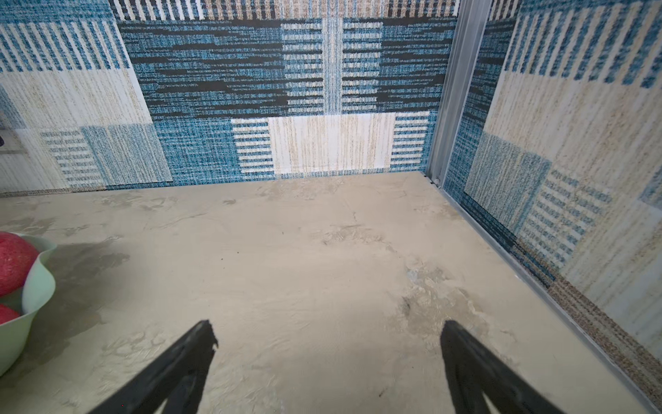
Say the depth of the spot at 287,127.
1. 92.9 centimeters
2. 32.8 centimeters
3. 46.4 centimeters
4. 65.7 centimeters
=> 3
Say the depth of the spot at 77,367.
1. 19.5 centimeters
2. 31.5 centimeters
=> 1
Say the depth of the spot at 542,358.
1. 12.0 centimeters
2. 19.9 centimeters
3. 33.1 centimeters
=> 2
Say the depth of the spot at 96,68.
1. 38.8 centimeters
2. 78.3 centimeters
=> 1
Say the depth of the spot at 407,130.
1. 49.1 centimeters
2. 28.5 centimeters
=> 1
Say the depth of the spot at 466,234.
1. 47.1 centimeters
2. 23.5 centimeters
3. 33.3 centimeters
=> 3
